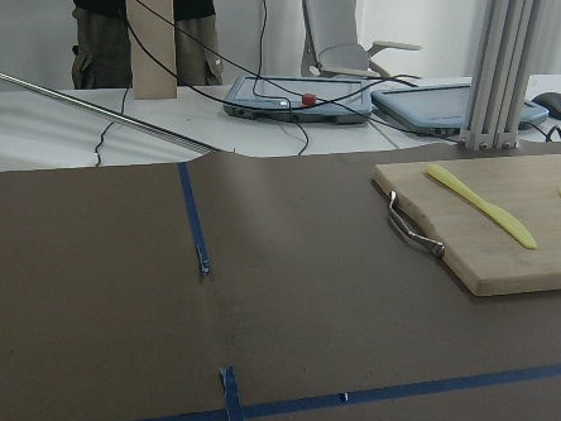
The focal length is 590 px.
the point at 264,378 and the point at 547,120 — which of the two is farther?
the point at 547,120

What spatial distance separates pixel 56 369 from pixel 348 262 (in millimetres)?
257

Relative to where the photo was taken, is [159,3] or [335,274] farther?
[159,3]

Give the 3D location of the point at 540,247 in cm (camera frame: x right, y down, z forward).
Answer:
(22.8, 3.2, 52.7)

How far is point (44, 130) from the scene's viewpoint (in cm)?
106.5

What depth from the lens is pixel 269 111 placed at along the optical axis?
1.150 m

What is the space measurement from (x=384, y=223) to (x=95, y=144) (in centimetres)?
61.4

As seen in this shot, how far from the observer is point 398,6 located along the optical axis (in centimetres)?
267.9

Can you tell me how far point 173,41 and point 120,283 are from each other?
85.1cm

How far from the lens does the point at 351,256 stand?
0.535 meters

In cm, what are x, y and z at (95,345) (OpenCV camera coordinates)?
(-13.2, 9.6, 41.3)

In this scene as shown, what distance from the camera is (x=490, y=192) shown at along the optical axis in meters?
0.621

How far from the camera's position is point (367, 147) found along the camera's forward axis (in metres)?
1.057

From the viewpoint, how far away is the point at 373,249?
0.545 metres

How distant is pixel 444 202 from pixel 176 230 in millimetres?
267

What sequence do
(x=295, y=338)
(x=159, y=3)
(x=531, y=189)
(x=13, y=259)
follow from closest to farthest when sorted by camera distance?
1. (x=295, y=338)
2. (x=13, y=259)
3. (x=531, y=189)
4. (x=159, y=3)

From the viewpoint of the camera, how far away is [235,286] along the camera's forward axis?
48.5 cm

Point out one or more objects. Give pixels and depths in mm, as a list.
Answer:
- board (559, 230): 555 mm
- knife (483, 206): 584 mm
